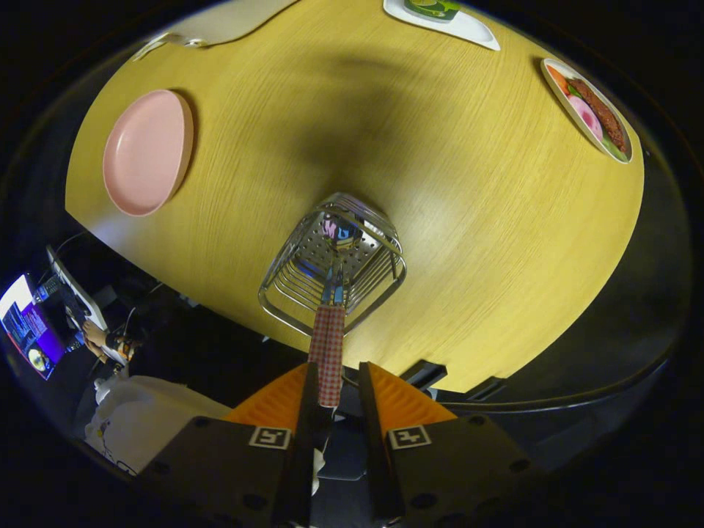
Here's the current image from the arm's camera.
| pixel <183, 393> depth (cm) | 22.8 |
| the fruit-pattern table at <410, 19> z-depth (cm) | not in the image |
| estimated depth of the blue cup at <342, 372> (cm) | not found |
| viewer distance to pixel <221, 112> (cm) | 18.1 |
